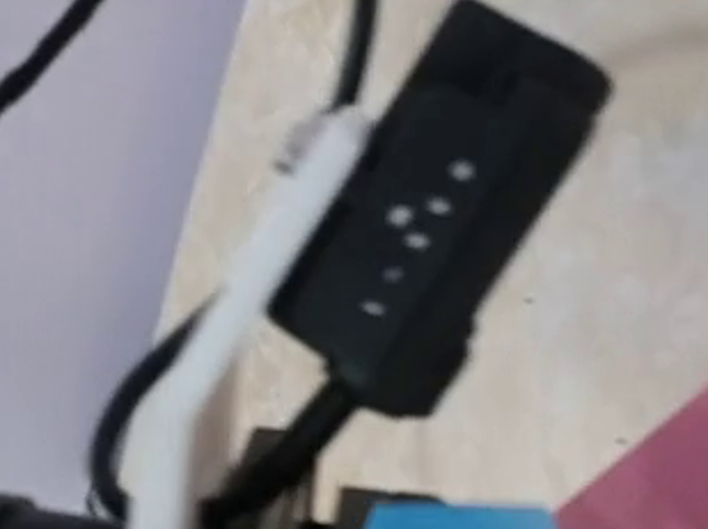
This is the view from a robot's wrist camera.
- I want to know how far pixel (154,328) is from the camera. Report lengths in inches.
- 26.3 inches
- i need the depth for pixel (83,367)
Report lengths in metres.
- 0.660 metres
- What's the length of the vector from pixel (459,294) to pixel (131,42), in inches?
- 19.3 inches
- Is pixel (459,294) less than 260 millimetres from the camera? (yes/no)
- Yes
